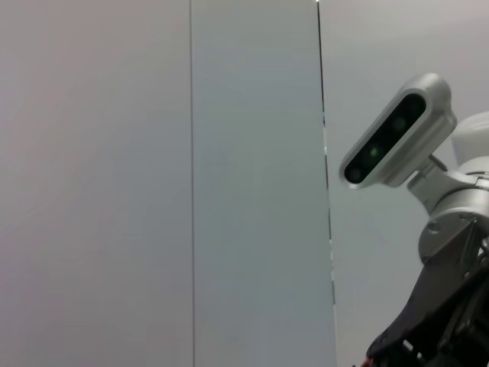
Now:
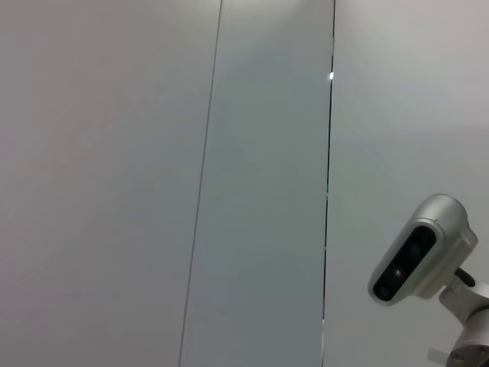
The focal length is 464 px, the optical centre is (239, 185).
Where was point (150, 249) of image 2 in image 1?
[152, 180]
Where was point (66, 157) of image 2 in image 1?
[57, 100]
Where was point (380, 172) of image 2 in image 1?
[372, 83]
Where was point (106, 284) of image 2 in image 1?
[115, 214]
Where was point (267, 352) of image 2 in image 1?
[277, 264]
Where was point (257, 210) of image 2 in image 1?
[252, 134]
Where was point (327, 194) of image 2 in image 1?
[322, 112]
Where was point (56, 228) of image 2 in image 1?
[60, 168]
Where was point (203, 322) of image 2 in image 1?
[212, 241]
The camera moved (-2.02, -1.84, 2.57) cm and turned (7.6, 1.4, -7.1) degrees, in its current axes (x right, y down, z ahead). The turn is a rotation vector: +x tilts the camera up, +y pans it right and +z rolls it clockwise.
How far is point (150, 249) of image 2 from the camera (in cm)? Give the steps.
In image 1: (152, 180)
Lens distortion: small
Without the rotation = (152, 180) rotated by (-7.6, -1.4, 7.1) degrees = (137, 230)
Parallax in y = 230 - 249 = -19 px
Pixels from centre = 230 - 185 = 45 px
Depth = (focal length · move down - pixels from centre · move ahead) / parallax = (464 · (-1.84) - 45 · 2.57) / (-19) = (-853.76 - 115.65) / (-19) = -969.41 / (-19) = 51.0 cm
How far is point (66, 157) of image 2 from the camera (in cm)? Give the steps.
In image 1: (57, 100)
Lens distortion: small
Without the rotation = (57, 100) rotated by (-7.6, -1.4, 7.1) degrees = (55, 140)
Parallax in y = 140 - 157 = -17 px
Pixels from centre = 140 - 185 = -45 px
Depth = (focal length · move down - pixels from centre · move ahead) / parallax = (464 · (-1.84) - (-45) · 2.57) / (-17) = (-853.76 - (-115.65)) / (-17) = -738.11 / (-17) = 43.4 cm
